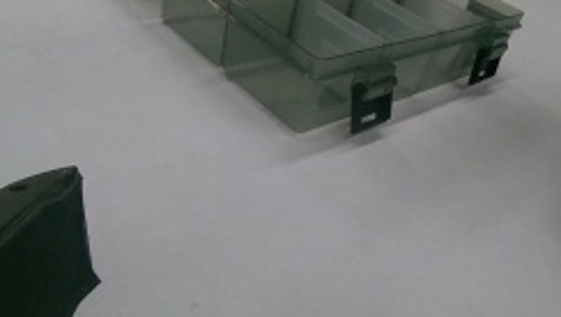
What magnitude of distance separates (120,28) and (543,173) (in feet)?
0.81

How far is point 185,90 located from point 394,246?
0.13m

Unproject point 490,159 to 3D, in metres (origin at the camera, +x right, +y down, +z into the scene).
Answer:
(0.112, 0.001, 0.266)

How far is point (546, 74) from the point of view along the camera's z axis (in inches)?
14.68

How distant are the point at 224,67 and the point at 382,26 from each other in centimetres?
10.0

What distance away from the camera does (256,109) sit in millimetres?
254

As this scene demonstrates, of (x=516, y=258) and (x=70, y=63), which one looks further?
(x=70, y=63)

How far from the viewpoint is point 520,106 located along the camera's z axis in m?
0.32

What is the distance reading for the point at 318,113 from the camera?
0.24 m

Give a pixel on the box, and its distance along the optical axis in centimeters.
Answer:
[334,28], 26.3 centimeters

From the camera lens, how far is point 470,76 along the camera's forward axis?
314 millimetres

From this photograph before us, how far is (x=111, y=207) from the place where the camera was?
185mm

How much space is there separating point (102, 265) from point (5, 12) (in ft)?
0.60

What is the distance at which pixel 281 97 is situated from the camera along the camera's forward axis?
0.806 feet

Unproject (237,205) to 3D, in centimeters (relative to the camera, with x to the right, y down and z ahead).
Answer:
(-1.7, 1.9, 19.9)

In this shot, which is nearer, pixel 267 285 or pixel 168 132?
pixel 267 285

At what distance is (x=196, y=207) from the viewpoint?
0.636 ft

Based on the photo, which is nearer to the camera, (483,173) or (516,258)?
(516,258)
